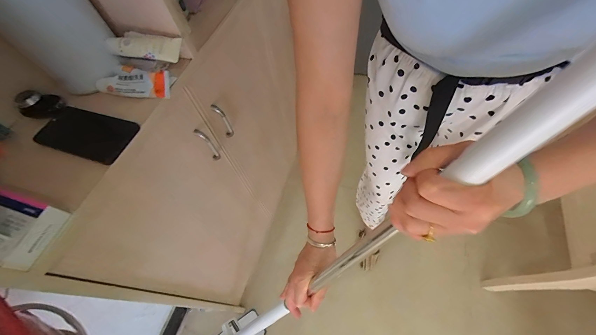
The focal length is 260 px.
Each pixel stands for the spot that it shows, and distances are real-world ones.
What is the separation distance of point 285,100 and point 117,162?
739 mm

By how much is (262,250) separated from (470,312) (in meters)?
0.863

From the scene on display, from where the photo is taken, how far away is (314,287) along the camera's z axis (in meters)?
0.417

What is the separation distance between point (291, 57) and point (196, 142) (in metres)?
0.564

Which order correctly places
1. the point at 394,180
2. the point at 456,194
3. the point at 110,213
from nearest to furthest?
the point at 456,194, the point at 110,213, the point at 394,180

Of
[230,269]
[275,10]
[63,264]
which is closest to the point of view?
[63,264]

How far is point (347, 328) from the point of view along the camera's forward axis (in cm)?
101.0

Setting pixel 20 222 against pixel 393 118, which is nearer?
pixel 20 222

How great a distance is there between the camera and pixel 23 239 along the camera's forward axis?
0.297m

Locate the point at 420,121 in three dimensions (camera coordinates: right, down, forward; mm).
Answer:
(228, -86, 479)

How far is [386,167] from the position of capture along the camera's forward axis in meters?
0.645

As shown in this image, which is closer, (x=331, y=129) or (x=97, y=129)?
(x=331, y=129)

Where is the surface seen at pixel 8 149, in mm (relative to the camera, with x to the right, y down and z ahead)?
(-472, -29, 419)

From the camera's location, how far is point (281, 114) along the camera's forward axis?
41.61 inches

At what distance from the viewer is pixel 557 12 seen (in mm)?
189

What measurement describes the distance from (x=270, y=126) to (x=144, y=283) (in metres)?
0.656

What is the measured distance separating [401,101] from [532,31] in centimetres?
25.1

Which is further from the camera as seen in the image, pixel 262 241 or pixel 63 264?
pixel 262 241

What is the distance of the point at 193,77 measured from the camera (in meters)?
0.504

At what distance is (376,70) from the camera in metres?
0.473

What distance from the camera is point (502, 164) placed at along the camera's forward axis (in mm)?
197

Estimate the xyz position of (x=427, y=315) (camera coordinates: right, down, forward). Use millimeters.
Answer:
(513, 589, 1023)

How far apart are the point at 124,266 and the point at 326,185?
1.267 ft
